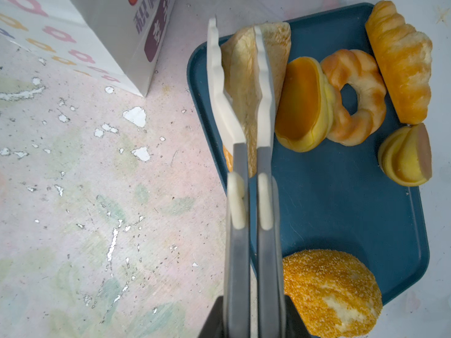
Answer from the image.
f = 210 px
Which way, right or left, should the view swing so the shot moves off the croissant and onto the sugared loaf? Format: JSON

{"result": "left"}

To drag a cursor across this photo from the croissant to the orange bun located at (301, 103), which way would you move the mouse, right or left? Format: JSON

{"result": "left"}

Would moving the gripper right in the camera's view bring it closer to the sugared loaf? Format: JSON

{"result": "yes"}

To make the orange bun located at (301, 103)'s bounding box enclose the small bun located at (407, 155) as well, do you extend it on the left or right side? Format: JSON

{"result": "right"}

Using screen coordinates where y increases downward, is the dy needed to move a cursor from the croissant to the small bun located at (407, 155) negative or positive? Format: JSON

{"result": "positive"}

